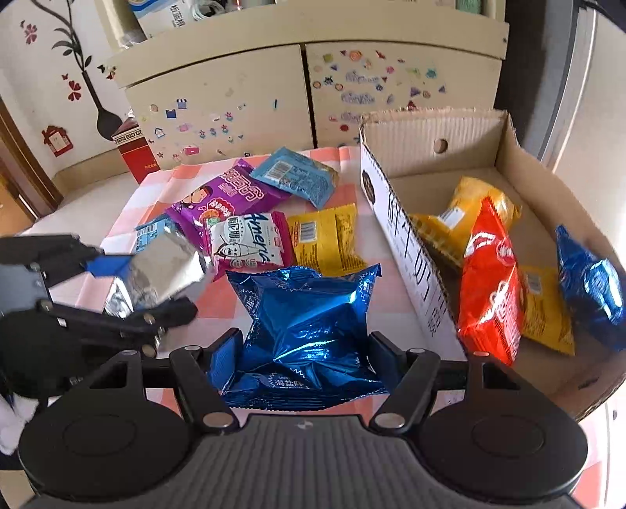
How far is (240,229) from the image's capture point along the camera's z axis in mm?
253

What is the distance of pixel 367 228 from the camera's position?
0.906 ft

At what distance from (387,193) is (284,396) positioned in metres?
0.170

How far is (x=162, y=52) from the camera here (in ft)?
0.875

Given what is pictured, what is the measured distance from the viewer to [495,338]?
0.124m

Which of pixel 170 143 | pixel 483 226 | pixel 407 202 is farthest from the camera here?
pixel 170 143

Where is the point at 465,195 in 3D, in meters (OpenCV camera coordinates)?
(0.132, -0.059, 0.208)

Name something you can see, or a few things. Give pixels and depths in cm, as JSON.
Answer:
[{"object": "shiny blue foil packet", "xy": [308, 329], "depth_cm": 11.9}, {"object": "open cardboard box", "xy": [411, 255], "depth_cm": 19.6}]

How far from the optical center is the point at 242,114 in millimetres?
354

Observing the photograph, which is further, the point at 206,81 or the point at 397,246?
the point at 206,81

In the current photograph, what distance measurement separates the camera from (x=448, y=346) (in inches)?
5.98

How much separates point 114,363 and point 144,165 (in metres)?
0.699

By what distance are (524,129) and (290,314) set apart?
479 millimetres

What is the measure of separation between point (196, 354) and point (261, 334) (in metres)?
0.032

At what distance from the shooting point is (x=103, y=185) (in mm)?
966

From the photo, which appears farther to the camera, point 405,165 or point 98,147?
point 98,147

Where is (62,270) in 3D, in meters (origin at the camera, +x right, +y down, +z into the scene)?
(-0.159, 0.002, 0.142)

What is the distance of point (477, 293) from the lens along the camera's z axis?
132 mm
